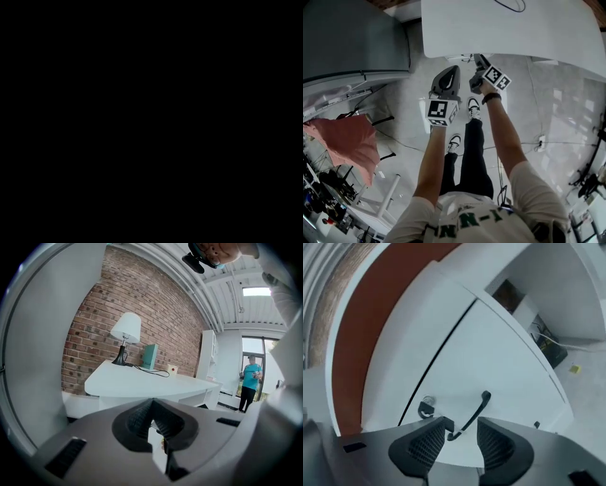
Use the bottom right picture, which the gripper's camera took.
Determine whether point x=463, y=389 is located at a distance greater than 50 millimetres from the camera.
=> Yes
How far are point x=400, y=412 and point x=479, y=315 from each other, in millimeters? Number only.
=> 172
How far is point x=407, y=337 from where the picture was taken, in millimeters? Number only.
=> 101
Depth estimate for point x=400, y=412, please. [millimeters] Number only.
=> 122
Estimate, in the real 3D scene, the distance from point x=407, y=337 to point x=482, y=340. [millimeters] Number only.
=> 89
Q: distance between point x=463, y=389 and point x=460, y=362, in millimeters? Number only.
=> 39
